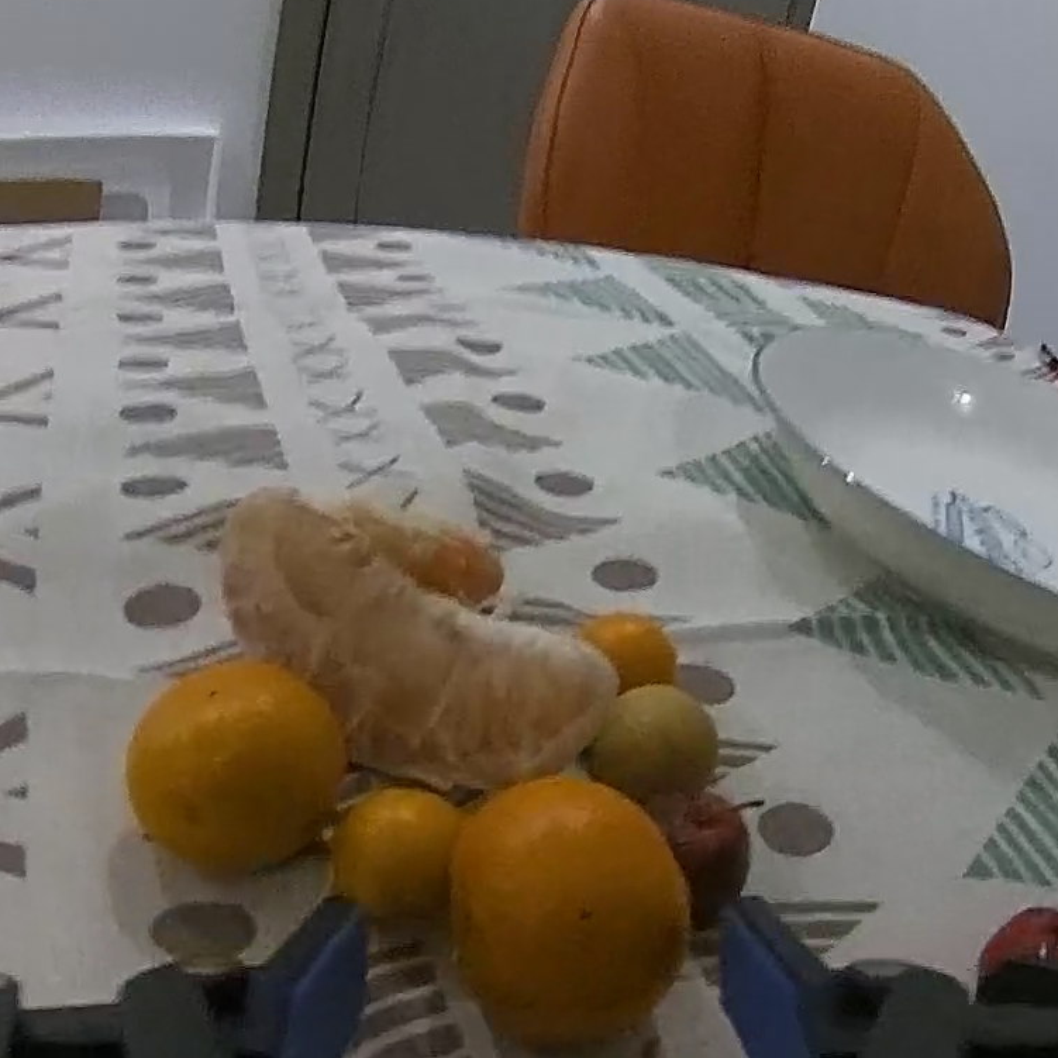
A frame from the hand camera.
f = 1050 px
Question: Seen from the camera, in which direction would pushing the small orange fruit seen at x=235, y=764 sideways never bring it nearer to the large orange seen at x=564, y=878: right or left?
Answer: left

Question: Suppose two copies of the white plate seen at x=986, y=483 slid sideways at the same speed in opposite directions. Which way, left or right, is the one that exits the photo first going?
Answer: right

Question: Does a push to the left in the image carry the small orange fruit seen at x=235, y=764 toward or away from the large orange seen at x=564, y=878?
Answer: away from

